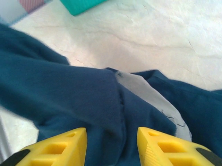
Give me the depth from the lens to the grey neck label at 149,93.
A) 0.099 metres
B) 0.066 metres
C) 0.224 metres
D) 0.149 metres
C
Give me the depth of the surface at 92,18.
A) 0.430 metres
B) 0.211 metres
A
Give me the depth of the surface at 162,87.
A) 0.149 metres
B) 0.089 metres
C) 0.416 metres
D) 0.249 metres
D
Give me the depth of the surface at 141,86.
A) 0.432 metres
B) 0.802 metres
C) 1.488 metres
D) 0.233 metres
D
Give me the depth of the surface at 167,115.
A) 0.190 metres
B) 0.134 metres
A
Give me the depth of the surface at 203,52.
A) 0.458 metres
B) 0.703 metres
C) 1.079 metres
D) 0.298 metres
D
